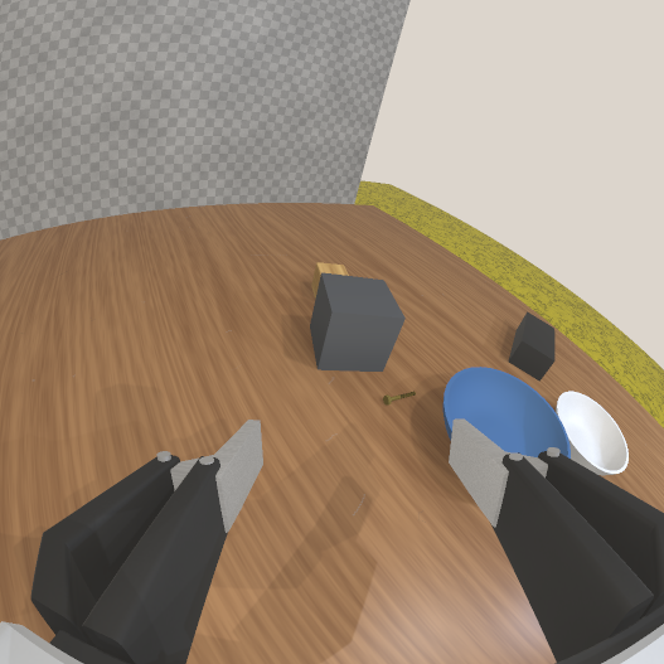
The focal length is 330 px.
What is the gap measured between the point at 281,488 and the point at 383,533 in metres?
0.06

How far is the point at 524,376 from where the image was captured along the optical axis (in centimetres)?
29.0

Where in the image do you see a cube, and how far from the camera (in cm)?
[354, 324], 21.8 cm

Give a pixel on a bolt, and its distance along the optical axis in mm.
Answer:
(388,401), 221 mm

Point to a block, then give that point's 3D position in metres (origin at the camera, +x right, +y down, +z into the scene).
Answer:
[533,347], at (0.200, 0.015, 0.282)

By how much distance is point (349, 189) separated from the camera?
703 millimetres

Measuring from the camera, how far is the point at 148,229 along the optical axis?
1.222 ft

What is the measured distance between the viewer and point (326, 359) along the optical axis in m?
0.23

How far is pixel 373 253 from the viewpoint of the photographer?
1.451 feet

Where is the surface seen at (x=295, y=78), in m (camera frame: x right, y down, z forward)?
(-0.070, -0.461, 0.469)

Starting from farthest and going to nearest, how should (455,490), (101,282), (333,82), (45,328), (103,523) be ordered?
(333,82) → (101,282) → (45,328) → (455,490) → (103,523)

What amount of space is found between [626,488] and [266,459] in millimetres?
316

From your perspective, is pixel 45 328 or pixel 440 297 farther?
pixel 440 297

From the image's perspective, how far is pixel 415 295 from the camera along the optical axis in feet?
1.21

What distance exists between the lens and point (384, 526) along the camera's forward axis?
153mm

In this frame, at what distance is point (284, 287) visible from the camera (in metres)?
0.32

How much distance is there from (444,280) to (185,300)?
0.33 metres

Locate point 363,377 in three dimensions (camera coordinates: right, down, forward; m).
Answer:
(0.024, 0.034, 0.244)

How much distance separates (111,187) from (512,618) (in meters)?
0.69

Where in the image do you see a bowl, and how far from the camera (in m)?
(504, 411), 0.234 m

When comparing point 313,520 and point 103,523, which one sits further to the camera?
point 313,520
